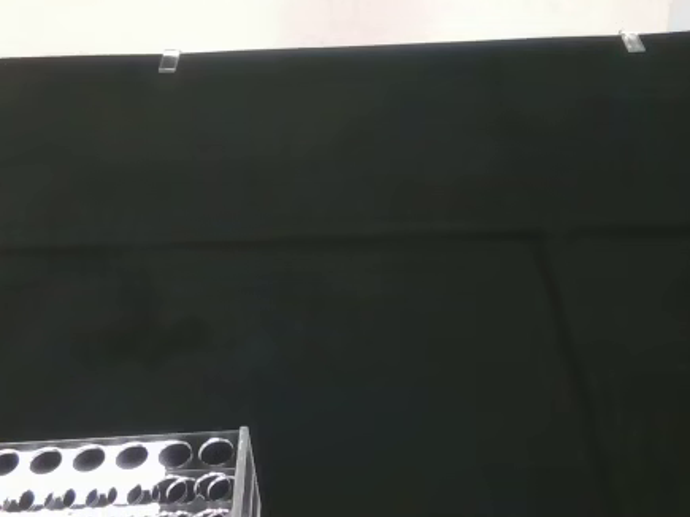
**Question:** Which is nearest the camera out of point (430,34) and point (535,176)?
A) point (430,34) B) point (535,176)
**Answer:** B)

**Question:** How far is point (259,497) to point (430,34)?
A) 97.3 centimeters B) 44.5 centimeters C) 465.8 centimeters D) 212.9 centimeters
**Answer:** D)

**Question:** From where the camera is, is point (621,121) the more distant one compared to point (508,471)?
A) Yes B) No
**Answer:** A)

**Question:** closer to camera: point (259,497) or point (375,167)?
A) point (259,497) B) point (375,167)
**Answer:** A)

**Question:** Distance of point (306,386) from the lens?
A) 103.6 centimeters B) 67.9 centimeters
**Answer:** B)

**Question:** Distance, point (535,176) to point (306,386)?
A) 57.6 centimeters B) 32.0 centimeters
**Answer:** B)

